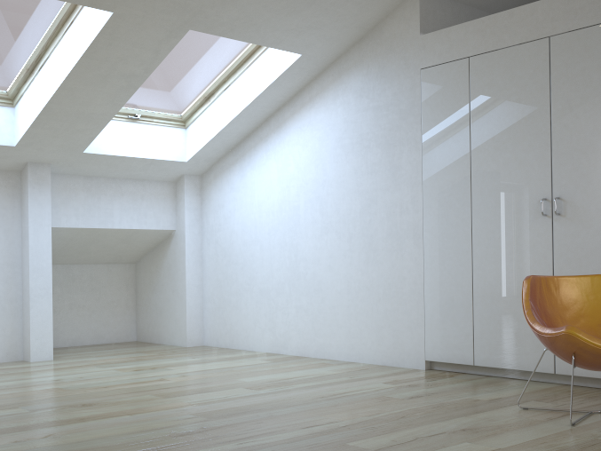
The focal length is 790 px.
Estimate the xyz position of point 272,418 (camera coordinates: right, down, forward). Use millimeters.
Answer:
(-143, 1004, 4063)

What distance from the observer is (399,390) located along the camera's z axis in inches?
193

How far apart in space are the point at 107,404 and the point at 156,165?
3.39 m

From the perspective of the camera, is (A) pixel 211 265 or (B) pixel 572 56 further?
(A) pixel 211 265

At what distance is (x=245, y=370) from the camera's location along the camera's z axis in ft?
19.6

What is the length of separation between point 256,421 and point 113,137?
392 centimetres

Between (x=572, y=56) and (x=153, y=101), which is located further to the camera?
(x=153, y=101)

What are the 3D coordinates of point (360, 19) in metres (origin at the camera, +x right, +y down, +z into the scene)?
(0.47, -1.58, 6.14)

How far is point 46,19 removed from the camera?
584cm

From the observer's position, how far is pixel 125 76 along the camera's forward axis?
19.9 ft

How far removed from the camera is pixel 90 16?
559 cm

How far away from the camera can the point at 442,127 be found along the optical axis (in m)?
5.74

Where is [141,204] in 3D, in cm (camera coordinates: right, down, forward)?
(-155, -20, 777)

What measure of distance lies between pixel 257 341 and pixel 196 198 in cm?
164

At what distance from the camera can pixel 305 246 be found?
683 centimetres

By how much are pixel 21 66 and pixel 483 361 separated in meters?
4.16

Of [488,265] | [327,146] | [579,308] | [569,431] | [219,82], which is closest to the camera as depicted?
[569,431]

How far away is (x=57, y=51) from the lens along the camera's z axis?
5995mm

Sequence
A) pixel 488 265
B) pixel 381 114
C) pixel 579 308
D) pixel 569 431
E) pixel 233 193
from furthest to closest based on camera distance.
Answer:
pixel 233 193
pixel 381 114
pixel 488 265
pixel 579 308
pixel 569 431

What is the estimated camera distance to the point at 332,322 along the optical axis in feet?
21.5

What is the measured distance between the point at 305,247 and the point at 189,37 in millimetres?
1977

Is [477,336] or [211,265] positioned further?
[211,265]

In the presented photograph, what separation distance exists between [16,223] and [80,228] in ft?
1.94
